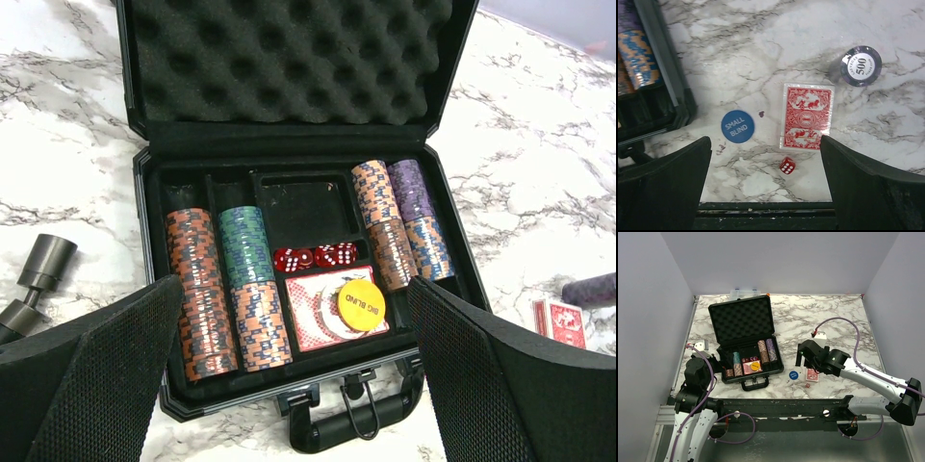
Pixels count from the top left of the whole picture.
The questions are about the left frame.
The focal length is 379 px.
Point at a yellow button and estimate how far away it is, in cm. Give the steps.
Position in the image: (363, 304)
Opposite edges: (361, 279), (361, 331)
Apparent span = 331 - 279 = 52 px
True span ≈ 4.8 cm
Depth = focal length × true span / apparent span = 379 × 4.8 / 52 = 35.0 cm
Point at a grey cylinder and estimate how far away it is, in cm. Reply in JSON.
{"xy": [39, 271], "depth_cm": 27.5}
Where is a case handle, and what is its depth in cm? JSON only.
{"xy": [361, 419], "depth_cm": 33.1}
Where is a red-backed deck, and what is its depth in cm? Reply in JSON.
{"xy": [313, 312], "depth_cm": 33.8}
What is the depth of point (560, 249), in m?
0.538
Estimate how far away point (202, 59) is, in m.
0.310
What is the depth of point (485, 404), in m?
0.084
